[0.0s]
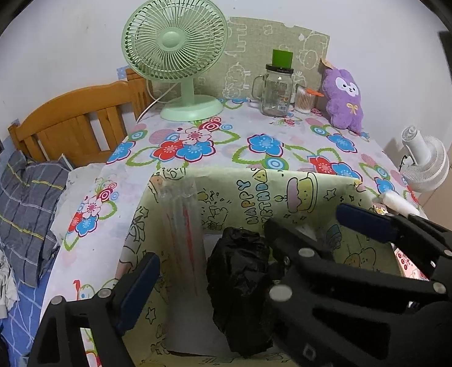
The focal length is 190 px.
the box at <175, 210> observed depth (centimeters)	14
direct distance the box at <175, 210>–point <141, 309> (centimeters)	8
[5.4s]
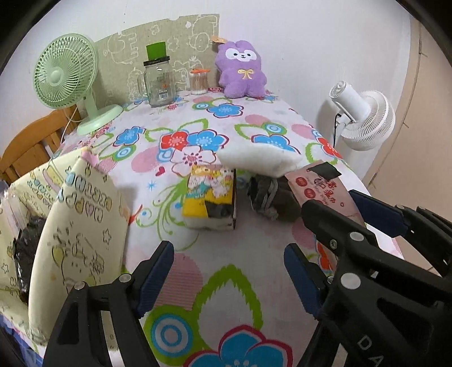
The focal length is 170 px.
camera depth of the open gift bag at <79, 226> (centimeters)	9
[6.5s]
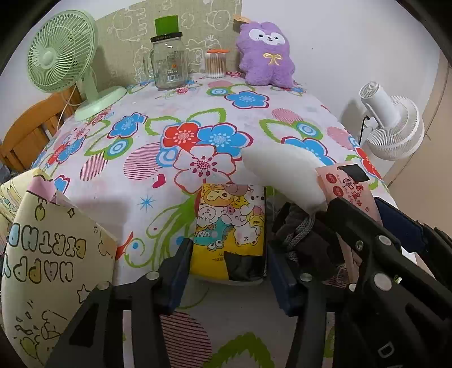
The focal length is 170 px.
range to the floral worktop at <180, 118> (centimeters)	24
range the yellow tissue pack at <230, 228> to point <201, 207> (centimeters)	3
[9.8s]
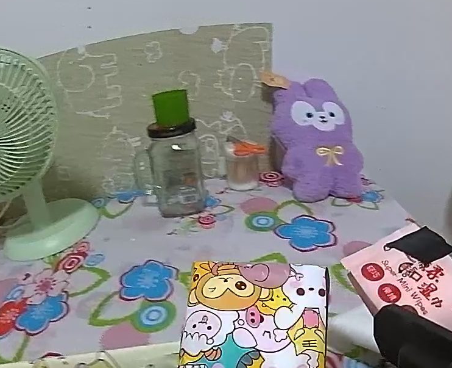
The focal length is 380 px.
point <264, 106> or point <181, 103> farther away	point <264, 106>
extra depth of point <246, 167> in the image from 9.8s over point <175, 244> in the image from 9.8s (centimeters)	12
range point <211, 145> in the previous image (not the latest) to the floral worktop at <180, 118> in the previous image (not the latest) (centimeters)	9
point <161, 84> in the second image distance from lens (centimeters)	36
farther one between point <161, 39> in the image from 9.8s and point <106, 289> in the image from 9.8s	point <161, 39> in the image from 9.8s
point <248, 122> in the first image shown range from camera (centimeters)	45
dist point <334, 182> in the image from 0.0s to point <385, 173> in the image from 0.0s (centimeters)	33
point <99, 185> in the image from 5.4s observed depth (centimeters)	12
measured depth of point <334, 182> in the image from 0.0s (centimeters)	16
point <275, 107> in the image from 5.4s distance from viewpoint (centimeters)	39
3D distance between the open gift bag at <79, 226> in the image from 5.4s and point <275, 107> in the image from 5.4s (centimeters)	45
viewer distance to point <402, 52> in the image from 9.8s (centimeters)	67
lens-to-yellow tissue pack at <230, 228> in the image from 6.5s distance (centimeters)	12
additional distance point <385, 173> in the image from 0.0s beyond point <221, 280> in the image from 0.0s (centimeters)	21
